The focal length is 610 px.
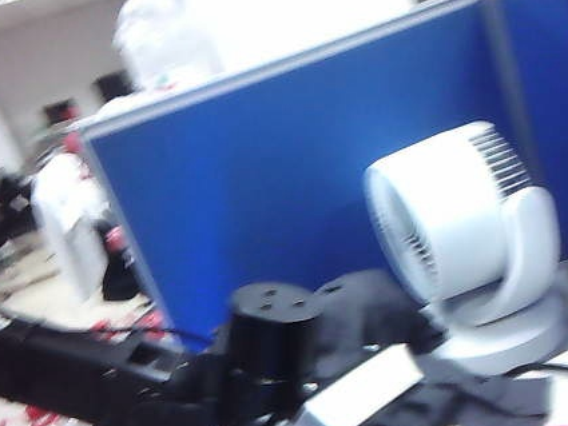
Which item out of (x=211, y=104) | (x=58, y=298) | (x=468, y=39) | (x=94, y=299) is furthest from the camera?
(x=58, y=298)

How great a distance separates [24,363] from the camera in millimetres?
375

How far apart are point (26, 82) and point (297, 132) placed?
13.600ft

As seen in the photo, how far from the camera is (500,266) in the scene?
2.276ft

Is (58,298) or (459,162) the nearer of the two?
(459,162)

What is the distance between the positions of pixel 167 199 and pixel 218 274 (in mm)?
117

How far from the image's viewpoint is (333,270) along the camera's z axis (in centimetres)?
84.3

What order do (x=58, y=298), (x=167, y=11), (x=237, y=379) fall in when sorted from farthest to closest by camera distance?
(x=58, y=298) > (x=167, y=11) > (x=237, y=379)

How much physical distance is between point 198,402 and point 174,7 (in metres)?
1.48

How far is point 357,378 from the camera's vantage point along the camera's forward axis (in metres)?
0.30

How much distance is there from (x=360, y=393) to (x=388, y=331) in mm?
423

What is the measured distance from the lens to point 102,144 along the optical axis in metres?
0.74

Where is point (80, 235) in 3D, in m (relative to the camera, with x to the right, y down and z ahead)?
(-0.749, 0.085, 2.325)

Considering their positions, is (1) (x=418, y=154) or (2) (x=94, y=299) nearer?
(1) (x=418, y=154)

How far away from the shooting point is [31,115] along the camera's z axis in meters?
4.47

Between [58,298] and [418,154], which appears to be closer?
[418,154]

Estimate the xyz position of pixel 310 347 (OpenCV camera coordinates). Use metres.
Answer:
(0.016, 0.080, 0.359)

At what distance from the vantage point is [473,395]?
596 mm

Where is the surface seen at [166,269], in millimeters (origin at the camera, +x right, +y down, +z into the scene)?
(-148, 71, 781)

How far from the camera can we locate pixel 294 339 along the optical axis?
351mm

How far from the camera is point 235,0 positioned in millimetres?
1688

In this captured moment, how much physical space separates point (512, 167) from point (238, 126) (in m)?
0.34

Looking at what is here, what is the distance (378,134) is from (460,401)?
384mm
